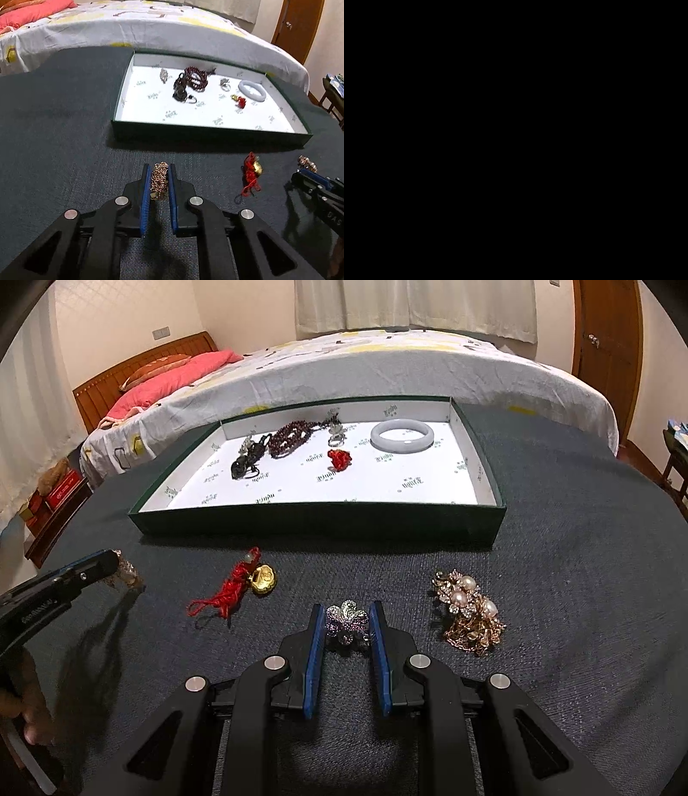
Q1. Can you see whether the green shallow box located at (210, 131) or pixel (150, 66) is farther from the camera?
a) the green shallow box located at (210, 131)
b) pixel (150, 66)
A1. b) pixel (150, 66)

Q2. From the green shallow box located at (210, 131), how far is pixel (68, 6)?
a) 943 millimetres
b) 1606 millimetres
c) 2734 millimetres
A2. b) 1606 millimetres

Q3. what is distance of pixel (80, 185) to the camera
a) 18 millimetres
b) 143 millimetres
c) 35 millimetres
d) 71 millimetres
A3. b) 143 millimetres

Q4. Can you tell if pixel (36, 179) is closer to the camera than pixel (68, 6)?
a) Yes
b) No
A4. a) Yes

Q5. depth of pixel (192, 140)
a) 78 millimetres
b) 122 millimetres
c) 191 millimetres
d) 50 millimetres
A5. c) 191 millimetres

Q6. What is the distance between the camera and pixel (222, 173)?
a) 96 millimetres
b) 183 millimetres
A6. b) 183 millimetres

Q7. the depth at pixel (175, 220)?
a) 285 millimetres
b) 140 millimetres
c) 34 millimetres
d) 69 millimetres
A7. d) 69 millimetres

